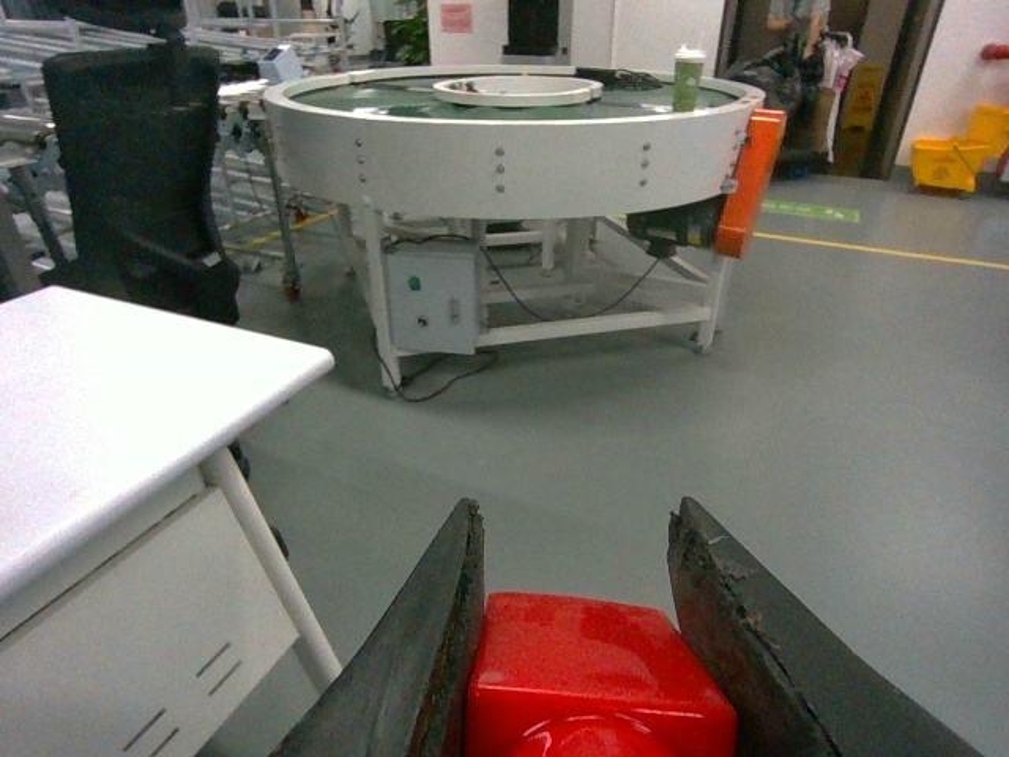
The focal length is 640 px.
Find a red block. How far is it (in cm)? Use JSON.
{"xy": [599, 677], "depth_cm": 7.5}
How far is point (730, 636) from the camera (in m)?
0.080
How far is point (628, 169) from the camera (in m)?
1.657
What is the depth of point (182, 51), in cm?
133.4
